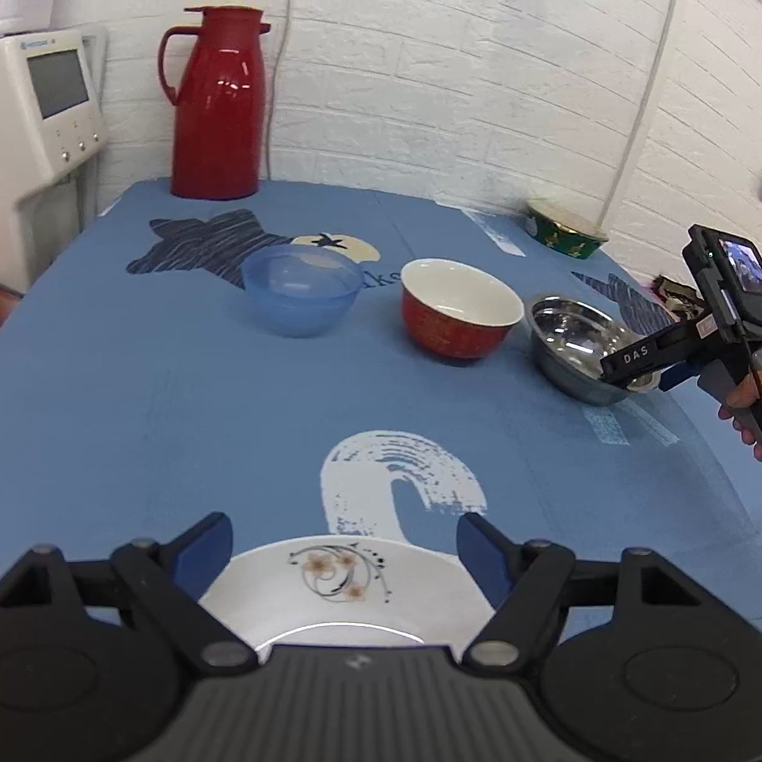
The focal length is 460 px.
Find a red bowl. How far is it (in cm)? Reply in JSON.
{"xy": [445, 320], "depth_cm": 33.1}
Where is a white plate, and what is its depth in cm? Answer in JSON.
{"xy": [318, 590], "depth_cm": 19.0}
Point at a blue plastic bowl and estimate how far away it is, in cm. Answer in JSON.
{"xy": [291, 276], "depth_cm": 39.1}
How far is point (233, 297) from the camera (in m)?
0.390
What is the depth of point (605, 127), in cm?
66.1
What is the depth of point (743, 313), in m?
0.228
